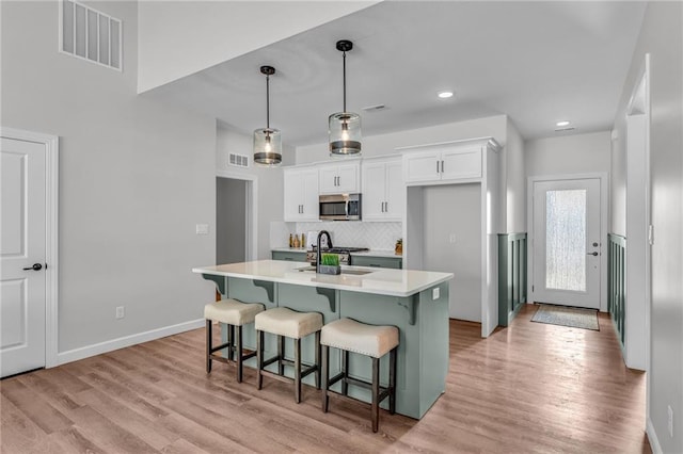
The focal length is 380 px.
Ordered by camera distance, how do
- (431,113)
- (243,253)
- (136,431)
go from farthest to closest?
(243,253) > (431,113) > (136,431)

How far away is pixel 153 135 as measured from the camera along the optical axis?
438 centimetres

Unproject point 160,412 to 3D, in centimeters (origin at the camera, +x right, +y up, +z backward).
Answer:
(-126, -130, -267)

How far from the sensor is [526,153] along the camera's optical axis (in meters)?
6.29

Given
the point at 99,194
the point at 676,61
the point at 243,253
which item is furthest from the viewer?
the point at 243,253

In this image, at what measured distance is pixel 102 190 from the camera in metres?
3.95

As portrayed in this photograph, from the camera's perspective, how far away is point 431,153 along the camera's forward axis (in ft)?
15.5

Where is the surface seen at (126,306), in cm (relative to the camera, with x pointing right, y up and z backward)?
(-233, -86, -415)

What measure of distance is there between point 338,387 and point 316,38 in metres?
2.68

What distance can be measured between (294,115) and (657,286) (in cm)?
411

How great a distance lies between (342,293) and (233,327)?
4.19 ft

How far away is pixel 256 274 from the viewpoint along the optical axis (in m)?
3.05

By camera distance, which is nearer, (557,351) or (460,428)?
(460,428)

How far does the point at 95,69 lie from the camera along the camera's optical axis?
3.88 meters

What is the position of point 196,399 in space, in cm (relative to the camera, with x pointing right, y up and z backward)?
(-109, -130, -288)

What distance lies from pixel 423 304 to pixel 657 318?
1.30 m

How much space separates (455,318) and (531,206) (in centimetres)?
247

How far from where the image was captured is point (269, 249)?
6.28 meters

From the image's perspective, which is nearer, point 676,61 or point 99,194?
point 676,61

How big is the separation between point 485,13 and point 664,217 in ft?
5.44

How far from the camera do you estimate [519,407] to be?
273 centimetres

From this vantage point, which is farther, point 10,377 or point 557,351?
point 557,351

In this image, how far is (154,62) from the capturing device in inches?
159
